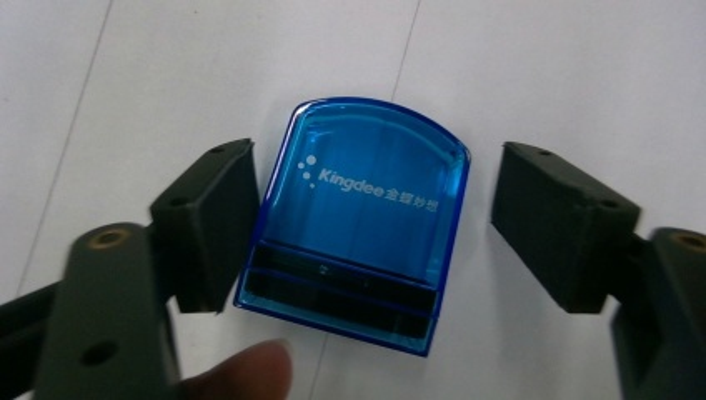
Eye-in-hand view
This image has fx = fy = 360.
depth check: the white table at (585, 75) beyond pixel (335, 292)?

yes

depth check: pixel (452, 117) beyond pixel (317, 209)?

yes

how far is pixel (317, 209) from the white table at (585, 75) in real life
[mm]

95 mm

